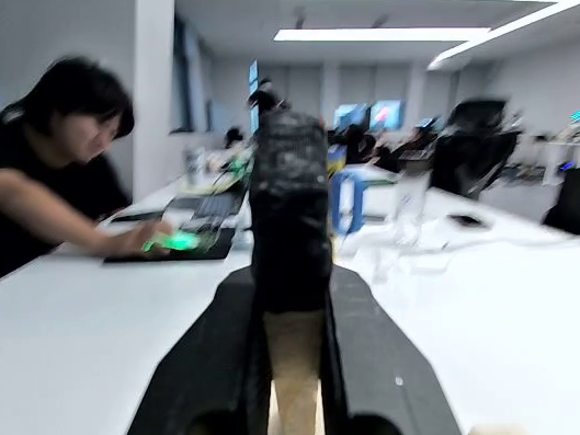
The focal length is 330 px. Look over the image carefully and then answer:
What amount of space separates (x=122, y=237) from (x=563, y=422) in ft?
2.353

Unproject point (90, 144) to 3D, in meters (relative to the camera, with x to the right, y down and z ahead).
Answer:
(-0.502, -0.182, 0.859)

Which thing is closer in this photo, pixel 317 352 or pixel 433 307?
pixel 317 352

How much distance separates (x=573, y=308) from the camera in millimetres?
452

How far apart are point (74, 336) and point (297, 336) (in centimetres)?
43.9

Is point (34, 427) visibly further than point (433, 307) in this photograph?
No

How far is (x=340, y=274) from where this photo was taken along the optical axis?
0.080 meters

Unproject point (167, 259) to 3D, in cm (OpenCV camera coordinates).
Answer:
(-24.7, 8.5, 66.2)

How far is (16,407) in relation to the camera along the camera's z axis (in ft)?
0.944

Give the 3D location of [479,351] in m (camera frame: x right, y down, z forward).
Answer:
(0.214, 0.151, 0.364)

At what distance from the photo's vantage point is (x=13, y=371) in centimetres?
33.4

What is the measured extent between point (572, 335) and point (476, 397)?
19.2cm

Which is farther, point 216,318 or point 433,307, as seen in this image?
point 433,307

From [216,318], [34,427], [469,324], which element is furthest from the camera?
[469,324]

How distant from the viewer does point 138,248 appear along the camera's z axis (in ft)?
2.194

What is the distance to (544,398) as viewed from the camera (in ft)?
0.964

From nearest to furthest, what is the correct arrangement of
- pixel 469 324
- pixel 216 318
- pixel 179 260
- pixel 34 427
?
pixel 216 318
pixel 34 427
pixel 469 324
pixel 179 260

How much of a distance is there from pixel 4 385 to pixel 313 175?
1.377ft

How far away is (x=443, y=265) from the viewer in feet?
1.997

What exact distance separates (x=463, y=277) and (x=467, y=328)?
17.0 centimetres

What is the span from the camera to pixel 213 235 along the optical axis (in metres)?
0.800

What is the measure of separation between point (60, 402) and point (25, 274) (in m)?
0.404

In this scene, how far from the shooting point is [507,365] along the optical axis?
340 millimetres
